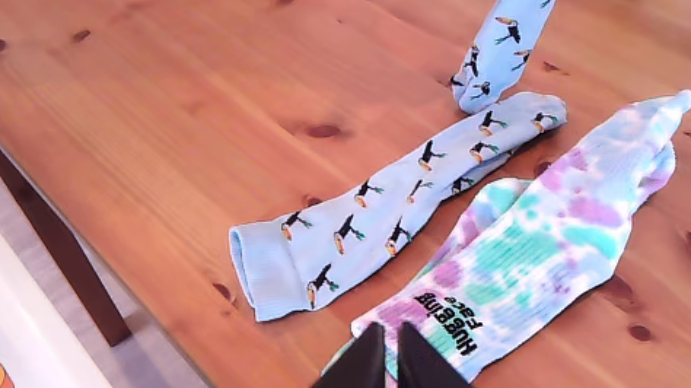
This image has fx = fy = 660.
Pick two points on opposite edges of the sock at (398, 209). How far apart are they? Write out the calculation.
Physical size ≈ 23.1 cm
Opposite edges: (240, 285), (508, 158)
Size in pixels = √((508 - 240)² + (285 - 158)²) = 297 px
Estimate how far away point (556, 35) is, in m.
0.645
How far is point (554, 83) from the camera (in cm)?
59.8
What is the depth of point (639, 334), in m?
0.428
